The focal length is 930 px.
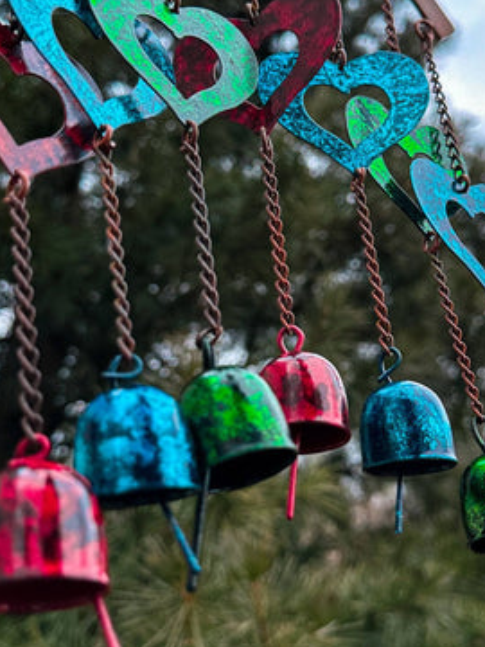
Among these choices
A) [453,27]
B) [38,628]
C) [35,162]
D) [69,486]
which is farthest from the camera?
[38,628]

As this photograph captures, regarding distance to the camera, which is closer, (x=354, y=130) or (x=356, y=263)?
(x=354, y=130)

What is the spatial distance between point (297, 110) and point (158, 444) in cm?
55

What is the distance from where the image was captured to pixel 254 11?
117 cm

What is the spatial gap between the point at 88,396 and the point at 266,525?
85 cm

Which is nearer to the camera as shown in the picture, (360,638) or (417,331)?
(360,638)

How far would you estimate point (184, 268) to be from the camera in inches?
108

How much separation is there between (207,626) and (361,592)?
2.78 feet

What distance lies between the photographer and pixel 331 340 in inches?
104

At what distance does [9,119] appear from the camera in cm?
231

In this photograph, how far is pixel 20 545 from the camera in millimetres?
686

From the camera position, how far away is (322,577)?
2656 millimetres

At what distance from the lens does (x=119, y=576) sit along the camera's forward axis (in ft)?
7.82

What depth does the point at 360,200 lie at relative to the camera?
118 centimetres

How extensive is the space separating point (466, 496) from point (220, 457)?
407mm

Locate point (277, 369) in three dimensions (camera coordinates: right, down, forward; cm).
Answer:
(4, 5, 107)

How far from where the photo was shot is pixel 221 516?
2379 mm

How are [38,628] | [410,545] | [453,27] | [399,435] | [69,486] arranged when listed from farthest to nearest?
[410,545] → [38,628] → [453,27] → [399,435] → [69,486]

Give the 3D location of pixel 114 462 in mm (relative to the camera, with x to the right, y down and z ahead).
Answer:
(-103, 112, 762)

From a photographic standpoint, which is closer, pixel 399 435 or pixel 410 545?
pixel 399 435

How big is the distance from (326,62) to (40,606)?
27.4 inches

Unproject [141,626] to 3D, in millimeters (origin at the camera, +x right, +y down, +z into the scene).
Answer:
(-222, 663, 2080)

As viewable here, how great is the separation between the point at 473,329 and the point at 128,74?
1411mm
